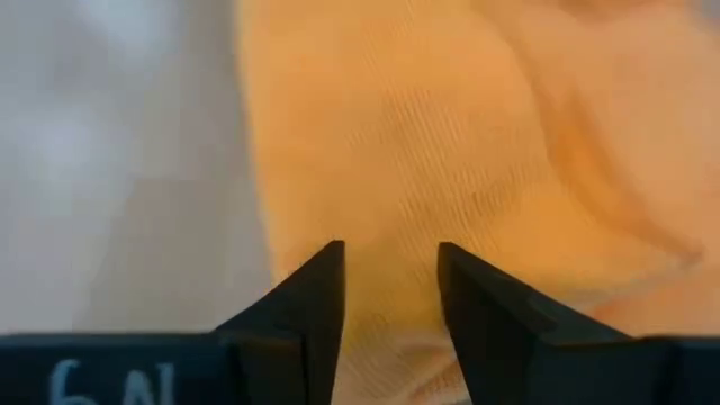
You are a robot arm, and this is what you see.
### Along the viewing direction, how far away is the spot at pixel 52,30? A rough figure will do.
roughly 0.19 m

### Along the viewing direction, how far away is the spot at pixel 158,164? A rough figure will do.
roughly 0.15 m

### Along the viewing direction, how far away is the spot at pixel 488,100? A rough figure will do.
roughly 0.13 m

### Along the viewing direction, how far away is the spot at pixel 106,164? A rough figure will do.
roughly 0.15 m

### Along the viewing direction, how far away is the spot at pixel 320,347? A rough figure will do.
roughly 0.07 m

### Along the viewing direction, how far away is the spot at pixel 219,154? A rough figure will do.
roughly 0.15 m

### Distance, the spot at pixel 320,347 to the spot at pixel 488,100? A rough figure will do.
roughly 0.10 m

